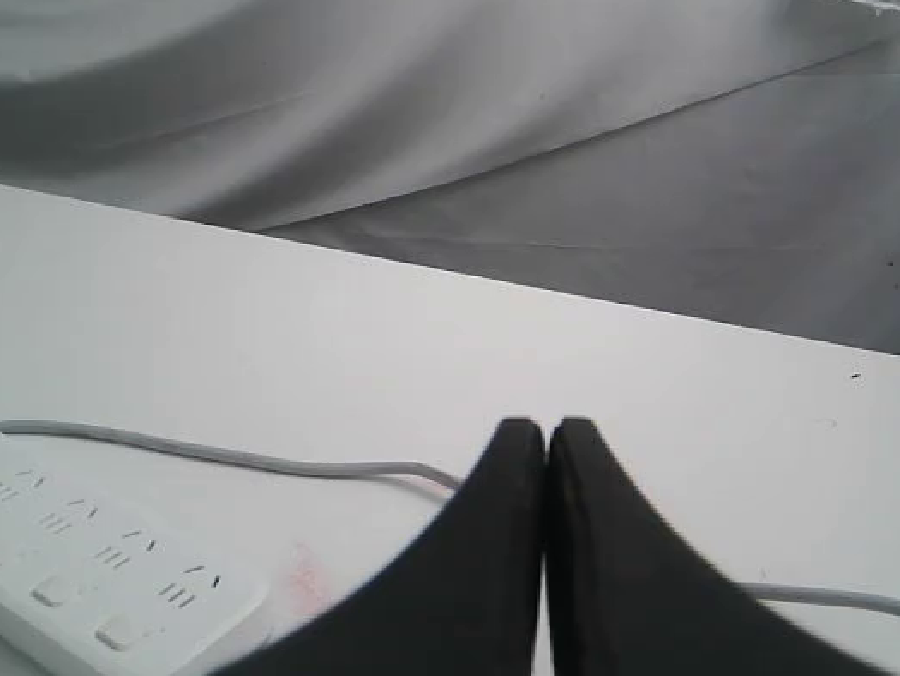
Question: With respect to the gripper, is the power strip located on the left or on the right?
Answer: left

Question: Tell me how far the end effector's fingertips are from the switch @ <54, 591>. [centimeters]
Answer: approximately 32.9 cm

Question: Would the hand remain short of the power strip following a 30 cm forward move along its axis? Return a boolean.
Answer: false

